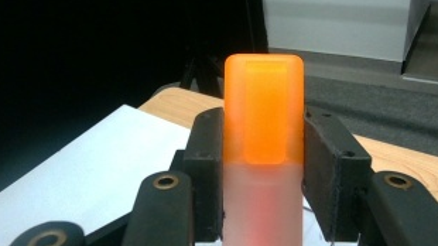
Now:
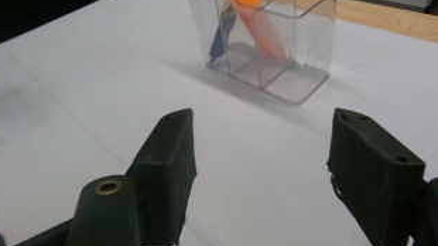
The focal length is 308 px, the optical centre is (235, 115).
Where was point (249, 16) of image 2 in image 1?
out of view
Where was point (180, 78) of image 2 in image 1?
out of view
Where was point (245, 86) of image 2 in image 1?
out of view
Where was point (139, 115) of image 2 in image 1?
out of view
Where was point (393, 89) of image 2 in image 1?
out of view
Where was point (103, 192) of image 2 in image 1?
on the gripper
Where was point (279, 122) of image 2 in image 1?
out of view
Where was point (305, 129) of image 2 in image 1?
out of view
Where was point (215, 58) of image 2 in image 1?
out of view
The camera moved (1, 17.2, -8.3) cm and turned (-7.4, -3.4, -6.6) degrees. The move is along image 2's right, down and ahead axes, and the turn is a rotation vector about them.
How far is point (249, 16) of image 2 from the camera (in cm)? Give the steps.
Match in image 1: out of view, so can't triangulate
Depth ~ 24.7 cm
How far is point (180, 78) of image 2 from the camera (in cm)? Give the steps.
Match in image 1: out of view, so can't triangulate
Depth ~ 33.5 cm
